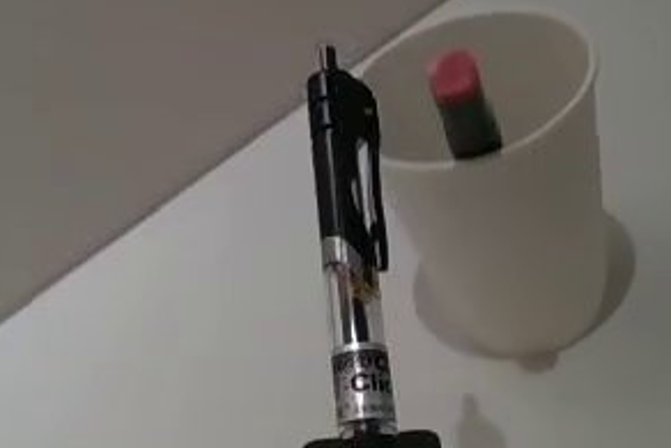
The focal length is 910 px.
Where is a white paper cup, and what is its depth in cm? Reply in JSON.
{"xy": [506, 228], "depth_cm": 29.4}
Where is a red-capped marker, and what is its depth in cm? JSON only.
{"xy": [472, 132], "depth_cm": 28.0}
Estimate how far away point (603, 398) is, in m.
0.30
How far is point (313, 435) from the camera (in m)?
0.32
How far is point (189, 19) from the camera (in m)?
0.48
